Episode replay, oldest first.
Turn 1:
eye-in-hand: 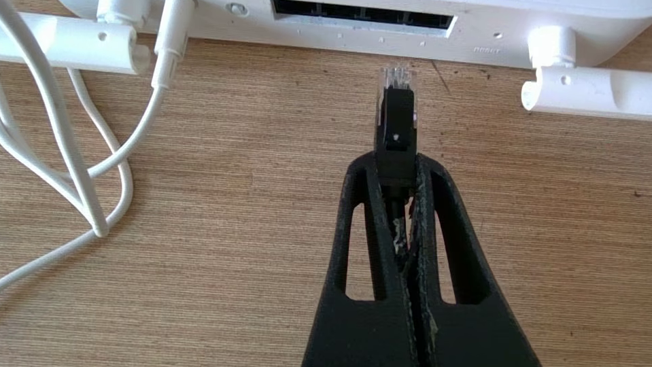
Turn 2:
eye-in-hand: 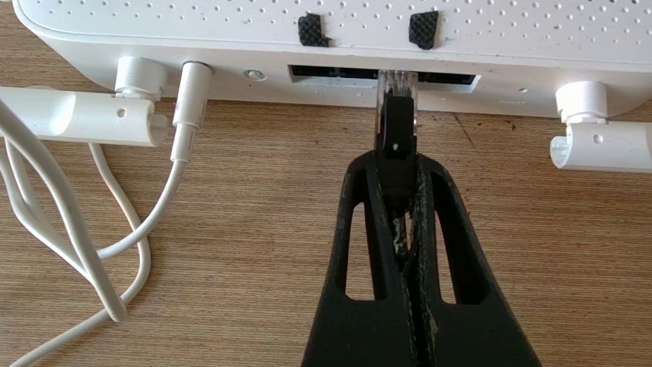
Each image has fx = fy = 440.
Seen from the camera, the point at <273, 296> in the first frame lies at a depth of 150 millimetres.
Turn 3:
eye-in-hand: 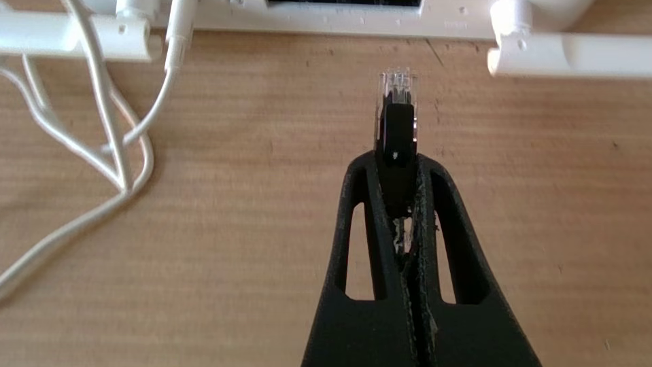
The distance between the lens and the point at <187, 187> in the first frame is 161 millimetres.
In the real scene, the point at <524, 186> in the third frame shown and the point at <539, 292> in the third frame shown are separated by 42 millimetres, point to point.
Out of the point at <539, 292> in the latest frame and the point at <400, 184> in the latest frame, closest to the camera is the point at <400, 184> in the latest frame.
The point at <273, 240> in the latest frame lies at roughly 174 millimetres from the camera.
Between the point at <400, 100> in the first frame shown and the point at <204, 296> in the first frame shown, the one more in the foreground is the point at <400, 100> in the first frame shown.
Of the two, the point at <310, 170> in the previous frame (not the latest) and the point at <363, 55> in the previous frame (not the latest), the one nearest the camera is the point at <363, 55> in the previous frame (not the latest).
